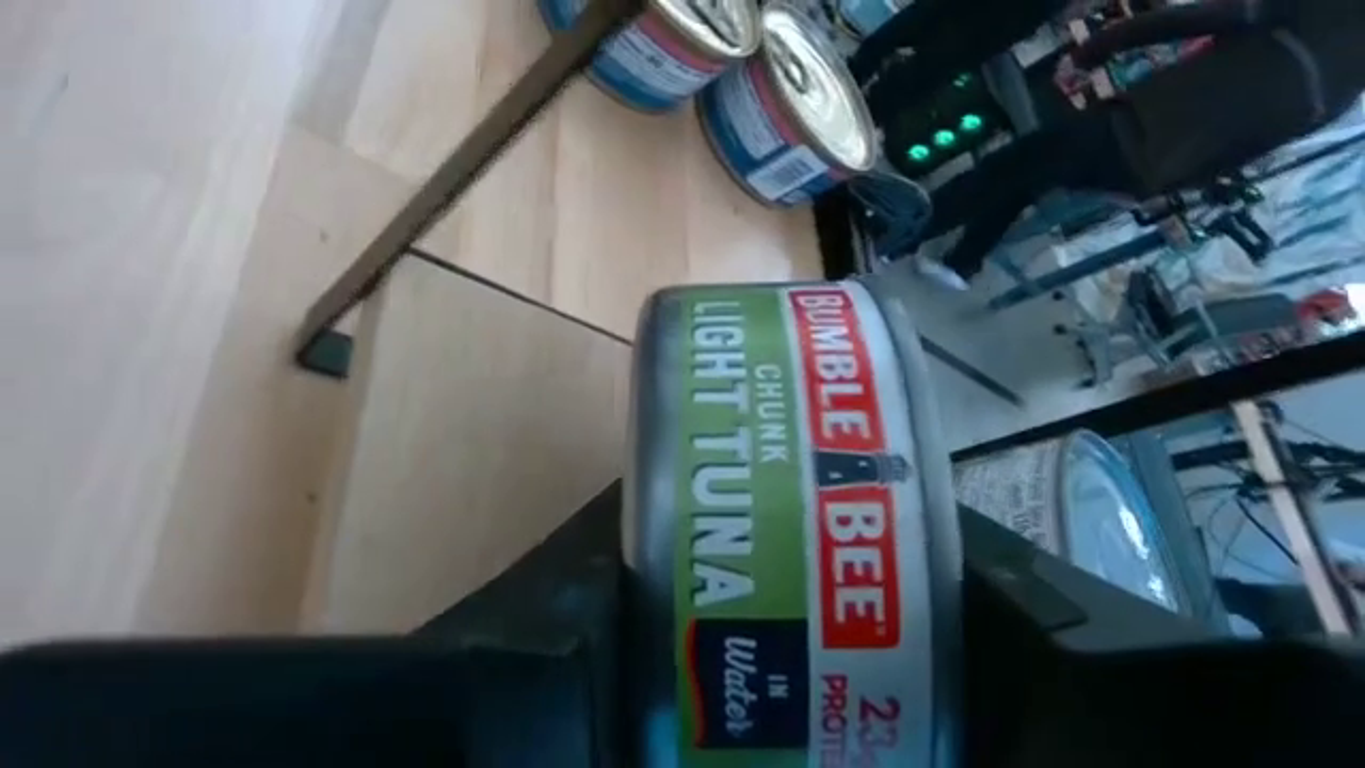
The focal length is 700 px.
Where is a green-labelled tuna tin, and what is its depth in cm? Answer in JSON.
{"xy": [794, 551], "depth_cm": 7.0}
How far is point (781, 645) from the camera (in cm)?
6.9
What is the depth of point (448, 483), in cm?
11.8
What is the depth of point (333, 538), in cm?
10.4
